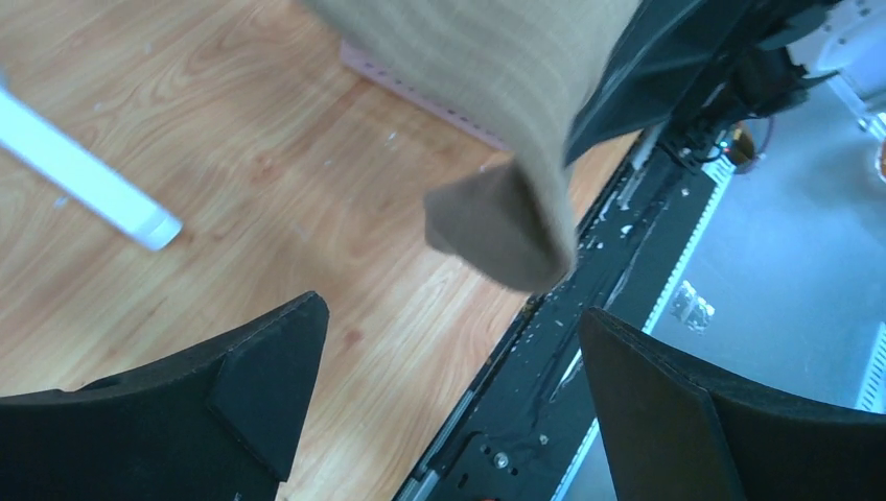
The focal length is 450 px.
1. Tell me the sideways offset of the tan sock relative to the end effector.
12 mm to the right
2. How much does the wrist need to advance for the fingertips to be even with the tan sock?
12 mm
